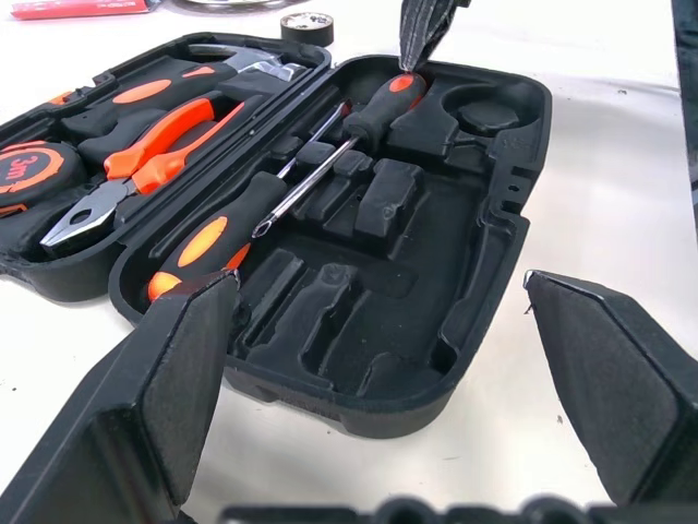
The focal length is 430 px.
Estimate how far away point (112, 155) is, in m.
0.230
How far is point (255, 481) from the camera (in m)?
0.143
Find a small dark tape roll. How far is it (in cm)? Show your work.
Position in the image: (307, 25)
Edge pixels: (280, 30), (333, 30)
Span in the image = 333 - 280 = 53 px
Actual span ~ 4.9 cm
Distance from the camera = focal length * actual span / span in the image = 430 * 4.9 / 53 = 39.8 cm
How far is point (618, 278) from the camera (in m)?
0.191
